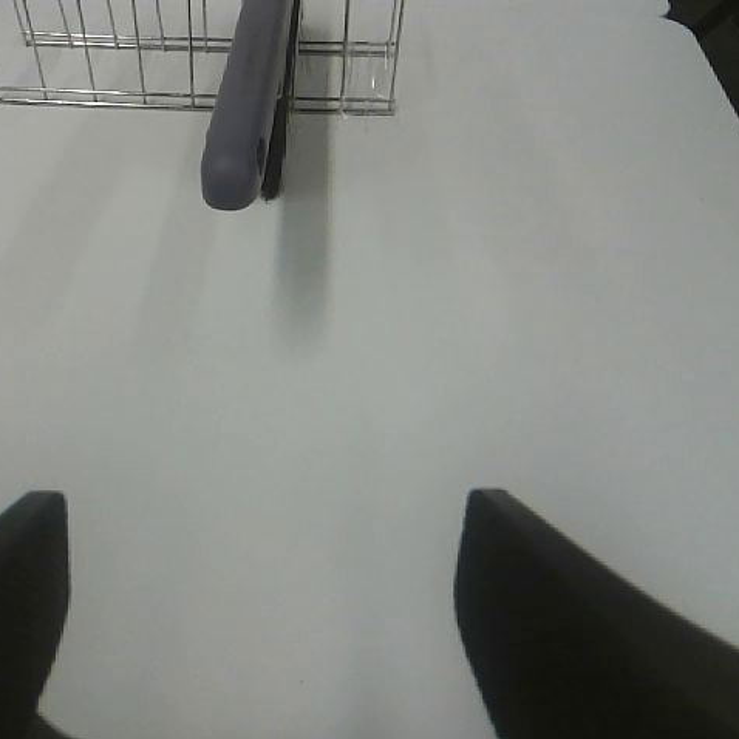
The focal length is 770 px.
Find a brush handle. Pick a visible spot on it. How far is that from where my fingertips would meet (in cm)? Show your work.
Where the fingertips would meet: pixel (262, 545), depth ≈ 12.0 cm
Brush handle: pixel (235, 153), depth ≈ 34.4 cm
Forward = object depth - fingertip depth = 34.4 - 12.0 = 22.4 cm
Right of the fingertips ≈ -1.2 cm
Down from the fingertips ≈ -11.6 cm
Straight-line distance = √(forward² + right² + down²) = √(22.4² + (-1.2)² + (-11.6)²) = 25.3 cm
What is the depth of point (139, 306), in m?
0.453
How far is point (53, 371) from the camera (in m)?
0.424
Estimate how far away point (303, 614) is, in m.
0.341
